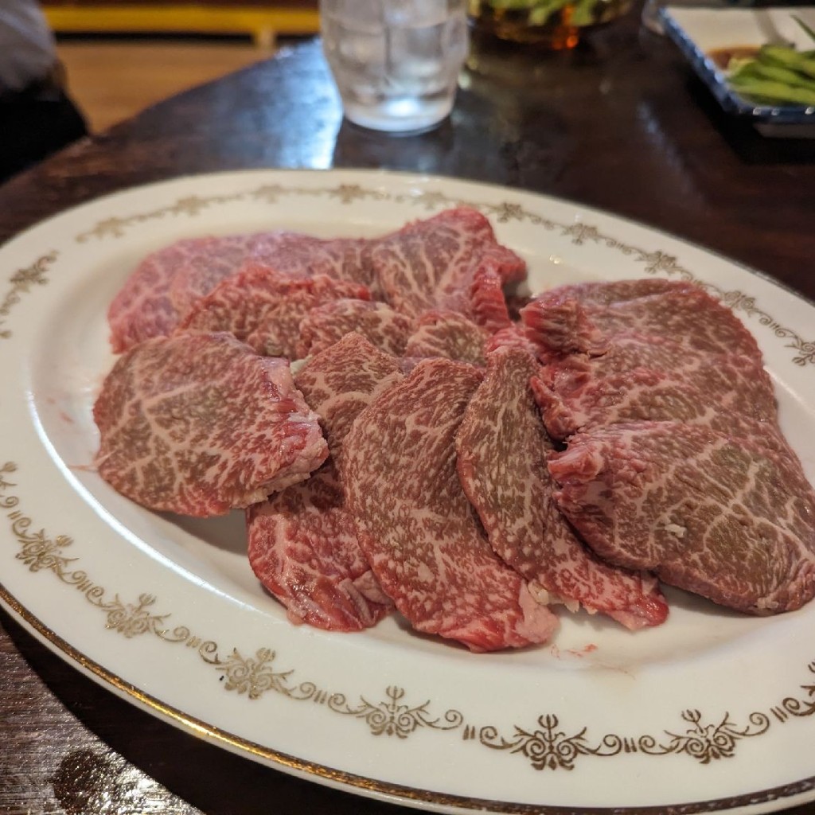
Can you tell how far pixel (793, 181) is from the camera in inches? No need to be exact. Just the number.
14
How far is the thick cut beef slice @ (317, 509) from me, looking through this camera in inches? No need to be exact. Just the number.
11
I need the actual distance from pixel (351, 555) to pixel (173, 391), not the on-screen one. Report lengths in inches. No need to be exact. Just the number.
3
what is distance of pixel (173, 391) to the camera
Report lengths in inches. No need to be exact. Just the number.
11
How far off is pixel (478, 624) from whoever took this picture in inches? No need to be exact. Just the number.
10
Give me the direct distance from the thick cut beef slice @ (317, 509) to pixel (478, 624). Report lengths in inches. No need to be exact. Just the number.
2
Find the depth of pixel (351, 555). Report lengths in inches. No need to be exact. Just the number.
10
